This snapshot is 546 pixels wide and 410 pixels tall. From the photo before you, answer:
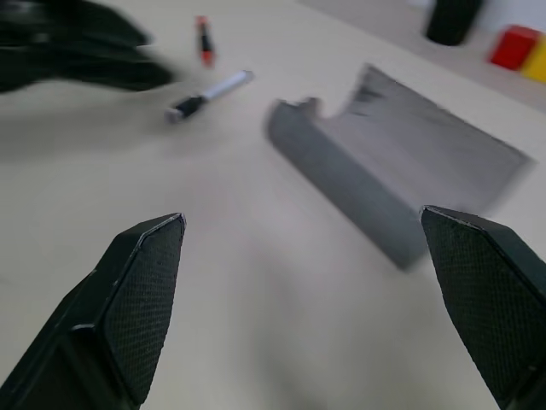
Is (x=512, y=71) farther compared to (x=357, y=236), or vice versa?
(x=512, y=71)

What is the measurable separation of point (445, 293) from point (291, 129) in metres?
0.174

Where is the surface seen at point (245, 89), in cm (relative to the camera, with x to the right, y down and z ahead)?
(-2.3, -11.4, 33.7)

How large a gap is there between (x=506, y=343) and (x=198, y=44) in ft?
1.394

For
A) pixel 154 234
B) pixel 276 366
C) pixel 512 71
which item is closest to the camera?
pixel 154 234

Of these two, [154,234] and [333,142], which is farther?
[333,142]

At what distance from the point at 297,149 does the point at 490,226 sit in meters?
0.175

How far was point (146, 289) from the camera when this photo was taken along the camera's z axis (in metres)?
0.071

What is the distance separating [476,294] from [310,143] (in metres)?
0.170

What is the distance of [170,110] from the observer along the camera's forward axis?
10.40 inches

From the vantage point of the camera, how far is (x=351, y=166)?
21.2 centimetres

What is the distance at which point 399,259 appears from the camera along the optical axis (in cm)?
19.3

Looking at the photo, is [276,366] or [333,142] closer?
[276,366]

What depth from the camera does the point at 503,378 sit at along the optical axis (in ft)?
0.212

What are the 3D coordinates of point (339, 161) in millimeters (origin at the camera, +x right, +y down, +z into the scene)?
(46, -27, 217)

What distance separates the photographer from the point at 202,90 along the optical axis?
326mm

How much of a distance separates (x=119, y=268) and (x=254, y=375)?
0.379 feet

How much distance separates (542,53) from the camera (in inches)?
15.01

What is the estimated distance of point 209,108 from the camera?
0.310 meters

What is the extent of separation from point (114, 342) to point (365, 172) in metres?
0.175

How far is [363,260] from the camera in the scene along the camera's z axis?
20.9 centimetres

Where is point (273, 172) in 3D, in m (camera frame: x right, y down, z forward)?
(0.004, -0.023, 0.263)

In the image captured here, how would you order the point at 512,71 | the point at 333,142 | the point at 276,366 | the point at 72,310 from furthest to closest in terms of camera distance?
the point at 512,71 > the point at 333,142 > the point at 276,366 > the point at 72,310
